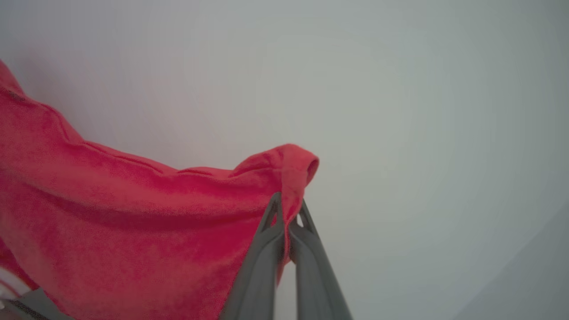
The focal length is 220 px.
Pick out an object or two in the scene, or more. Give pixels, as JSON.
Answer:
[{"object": "garment", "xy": [111, 214]}]

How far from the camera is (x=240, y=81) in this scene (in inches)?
13.55

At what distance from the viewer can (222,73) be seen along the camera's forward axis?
1.120 feet

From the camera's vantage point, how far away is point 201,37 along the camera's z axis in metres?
0.333

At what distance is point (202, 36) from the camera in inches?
13.09

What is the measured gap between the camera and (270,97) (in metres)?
0.348
